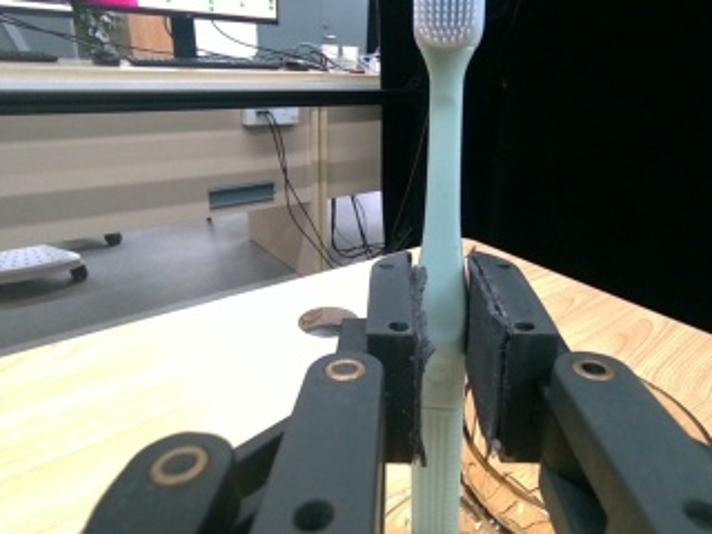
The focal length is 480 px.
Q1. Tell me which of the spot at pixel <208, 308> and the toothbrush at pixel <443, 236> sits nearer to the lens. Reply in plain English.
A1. I'd say the toothbrush at pixel <443, 236>.

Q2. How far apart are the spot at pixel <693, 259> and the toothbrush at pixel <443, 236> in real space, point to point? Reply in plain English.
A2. Approximately 111.2 centimeters.

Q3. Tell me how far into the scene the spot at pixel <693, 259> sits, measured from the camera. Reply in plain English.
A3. 96.7 centimeters.

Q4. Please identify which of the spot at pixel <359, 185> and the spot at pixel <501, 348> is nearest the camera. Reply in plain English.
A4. It's the spot at pixel <501, 348>.

